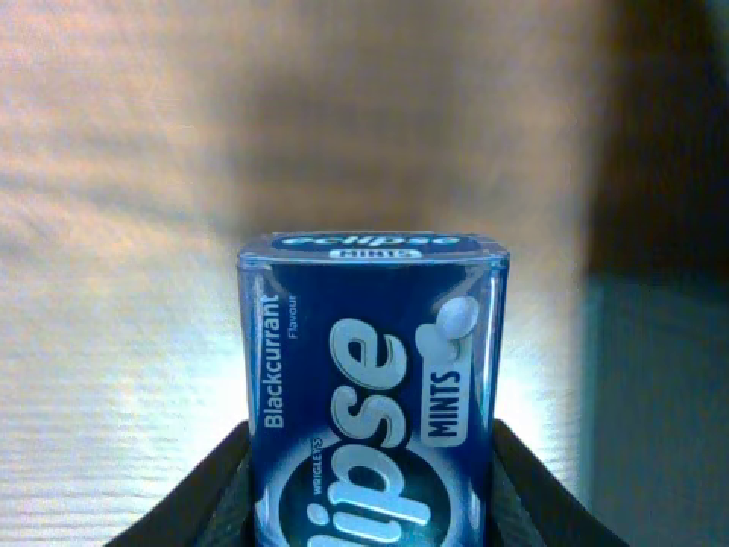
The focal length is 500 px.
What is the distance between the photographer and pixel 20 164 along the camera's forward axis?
13.6 centimetres

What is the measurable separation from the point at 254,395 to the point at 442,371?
2.8cm

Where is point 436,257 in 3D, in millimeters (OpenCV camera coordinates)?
(10, -2, 69)

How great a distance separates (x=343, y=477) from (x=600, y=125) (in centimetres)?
11.5

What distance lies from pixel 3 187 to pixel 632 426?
0.635ft

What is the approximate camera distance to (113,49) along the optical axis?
0.132 m

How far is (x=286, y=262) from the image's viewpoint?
0.070 meters

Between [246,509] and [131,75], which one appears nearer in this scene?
[246,509]

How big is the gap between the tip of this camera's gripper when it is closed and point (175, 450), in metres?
0.079

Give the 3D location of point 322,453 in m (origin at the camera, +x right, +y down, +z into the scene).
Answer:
(-0.006, 0.027, 0.073)

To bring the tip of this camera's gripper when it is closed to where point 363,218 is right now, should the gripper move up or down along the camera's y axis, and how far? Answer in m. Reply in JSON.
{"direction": "up", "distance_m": 0.049}

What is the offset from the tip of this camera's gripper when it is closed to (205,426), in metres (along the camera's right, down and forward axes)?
(-0.046, 0.012, 0.051)

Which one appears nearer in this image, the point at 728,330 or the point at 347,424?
the point at 347,424

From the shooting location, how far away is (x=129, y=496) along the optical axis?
0.150 meters

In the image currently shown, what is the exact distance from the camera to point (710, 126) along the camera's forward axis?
133 millimetres

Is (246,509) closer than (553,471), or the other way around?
(246,509)

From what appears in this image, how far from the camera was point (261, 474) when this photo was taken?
0.245ft

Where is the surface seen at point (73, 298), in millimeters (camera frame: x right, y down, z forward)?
(-84, 7, 142)

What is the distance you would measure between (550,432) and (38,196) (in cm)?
16.2

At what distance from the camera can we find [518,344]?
0.466 ft

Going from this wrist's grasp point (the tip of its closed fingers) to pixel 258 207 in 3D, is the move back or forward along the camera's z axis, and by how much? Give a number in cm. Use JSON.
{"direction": "forward", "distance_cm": 4.2}

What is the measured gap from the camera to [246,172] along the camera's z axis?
136 millimetres

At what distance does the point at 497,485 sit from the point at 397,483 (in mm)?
15

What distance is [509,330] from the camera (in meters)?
0.142

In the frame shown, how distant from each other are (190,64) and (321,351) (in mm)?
100
